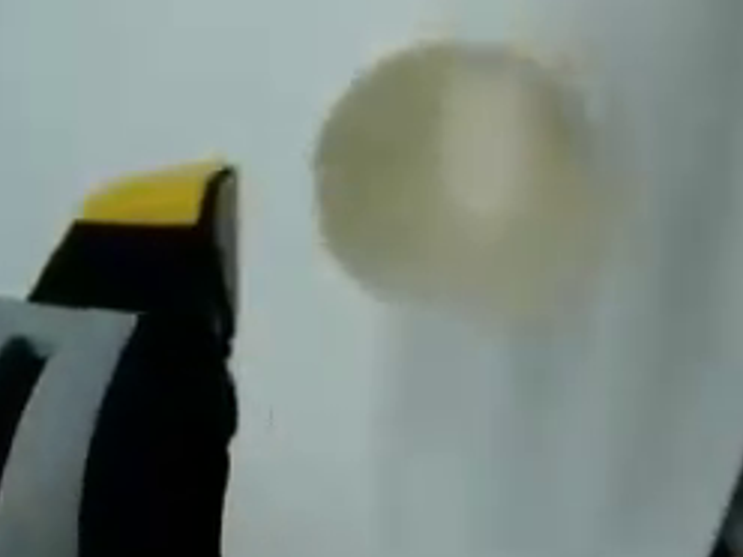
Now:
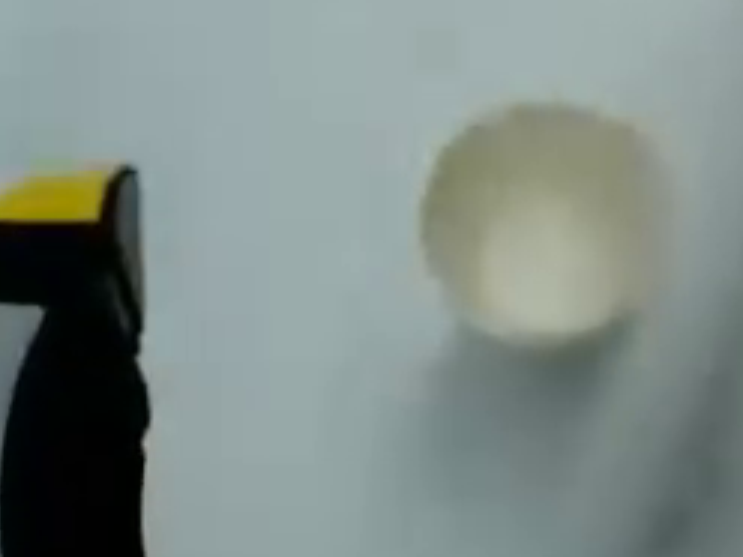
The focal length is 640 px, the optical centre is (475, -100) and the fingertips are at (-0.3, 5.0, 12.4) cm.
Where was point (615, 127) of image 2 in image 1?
[525, 67]
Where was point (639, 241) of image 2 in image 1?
[573, 193]
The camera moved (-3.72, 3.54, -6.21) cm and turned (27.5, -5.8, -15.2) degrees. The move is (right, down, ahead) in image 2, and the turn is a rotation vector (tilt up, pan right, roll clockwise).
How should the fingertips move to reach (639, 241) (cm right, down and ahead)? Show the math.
Same point in image 1: (573, 193)
Lens distortion: large, but it has little effect on this depth
With the camera's turn undone = (573, 193) rotated by (-27.5, 5.8, 15.2) degrees = (529, 772)
Parallax in y = 772 − 241 = 531 px
Pixels from centre = 772 − (-100) = 872 px
Depth = (focal length × move down − pixels from centre × move ahead) ÷ parallax = (640 × 3.54 − 872 × (-6.21)) ÷ 531 = (2265.6 − (-5415.12)) ÷ 531 = 7680.72 ÷ 531 = 14.5 cm
Right of the camera ≈ 4.2 cm
Down from the camera ≈ 8.8 cm
From the fingertips = (right, down, depth) − fingertips = (4.2, 8.8, 14.5) − (-0.3, 5.0, 12.4) = (4.5, 3.8, 2.1) cm
Between the fingers? no
